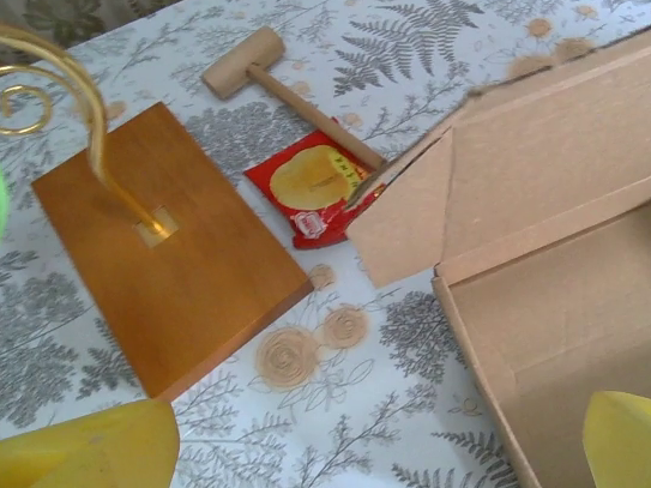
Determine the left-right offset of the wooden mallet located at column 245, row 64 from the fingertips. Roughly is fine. Left: 107 mm
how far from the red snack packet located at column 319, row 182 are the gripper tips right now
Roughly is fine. 249 mm
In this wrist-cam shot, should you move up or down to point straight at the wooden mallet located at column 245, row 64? Up
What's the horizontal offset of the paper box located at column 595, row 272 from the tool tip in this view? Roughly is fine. Right: 139 mm
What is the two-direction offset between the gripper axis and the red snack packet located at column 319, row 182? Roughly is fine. Left: 39 mm, then down: 29 mm
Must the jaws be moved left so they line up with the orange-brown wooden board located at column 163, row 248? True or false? True
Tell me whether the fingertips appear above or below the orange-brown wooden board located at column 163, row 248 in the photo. Below
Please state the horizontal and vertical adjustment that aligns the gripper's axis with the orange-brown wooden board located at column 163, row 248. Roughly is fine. Left: 145 mm, then down: 68 mm
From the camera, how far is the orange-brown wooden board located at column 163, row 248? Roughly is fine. 320 mm
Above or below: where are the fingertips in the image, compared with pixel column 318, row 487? Above
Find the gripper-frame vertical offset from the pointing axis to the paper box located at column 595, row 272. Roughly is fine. Down: 70 mm
